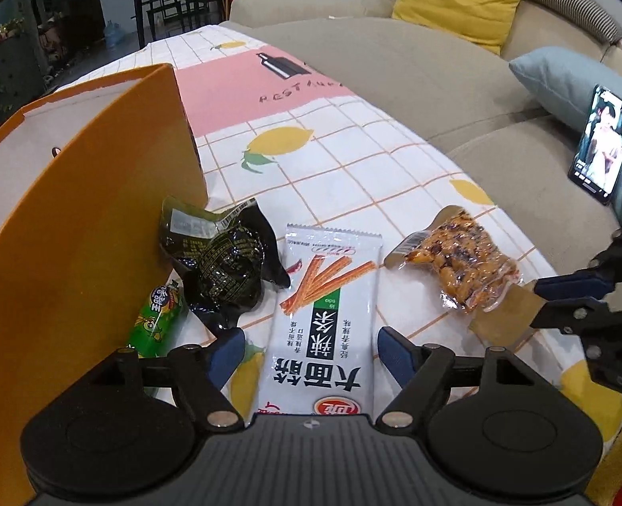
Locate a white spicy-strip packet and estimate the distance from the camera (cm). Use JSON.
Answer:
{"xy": [326, 327], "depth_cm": 15.5}

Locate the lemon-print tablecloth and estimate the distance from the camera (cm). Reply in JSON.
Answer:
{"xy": [350, 155], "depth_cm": 25.8}

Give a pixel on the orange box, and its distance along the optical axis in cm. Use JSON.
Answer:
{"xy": [83, 219], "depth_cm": 10.2}

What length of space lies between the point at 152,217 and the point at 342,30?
69.5 cm

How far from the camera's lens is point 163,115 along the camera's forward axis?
143 mm

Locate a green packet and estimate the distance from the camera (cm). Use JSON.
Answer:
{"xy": [156, 319], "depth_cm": 14.5}

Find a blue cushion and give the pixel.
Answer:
[557,87]

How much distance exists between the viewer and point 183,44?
0.575 meters

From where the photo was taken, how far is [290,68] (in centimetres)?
38.7

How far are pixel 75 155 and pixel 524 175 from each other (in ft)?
1.296

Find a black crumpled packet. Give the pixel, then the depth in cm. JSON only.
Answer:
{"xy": [222, 259], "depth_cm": 15.9}

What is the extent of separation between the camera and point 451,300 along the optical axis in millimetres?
164

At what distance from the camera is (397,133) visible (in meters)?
0.281

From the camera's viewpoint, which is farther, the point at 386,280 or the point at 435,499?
the point at 386,280

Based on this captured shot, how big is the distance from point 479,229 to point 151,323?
21.0 centimetres

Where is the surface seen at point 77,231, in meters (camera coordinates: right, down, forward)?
(-0.101, -0.010, 0.099)

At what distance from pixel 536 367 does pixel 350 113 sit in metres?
0.297

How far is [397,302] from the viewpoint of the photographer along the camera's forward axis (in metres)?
0.176

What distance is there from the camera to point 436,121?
13.31 inches

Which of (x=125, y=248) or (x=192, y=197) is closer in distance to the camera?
(x=125, y=248)

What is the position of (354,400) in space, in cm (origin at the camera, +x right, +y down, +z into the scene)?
(2.1, 7.2, 13.3)

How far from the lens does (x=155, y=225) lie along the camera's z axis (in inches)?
6.24
